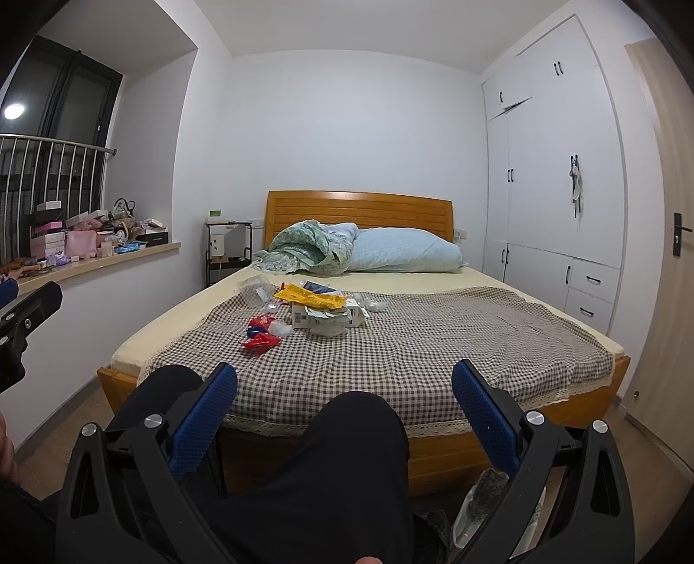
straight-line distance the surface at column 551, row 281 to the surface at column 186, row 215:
2.83 m
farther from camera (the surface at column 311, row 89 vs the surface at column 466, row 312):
the surface at column 311, row 89
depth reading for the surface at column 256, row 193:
2.29 m
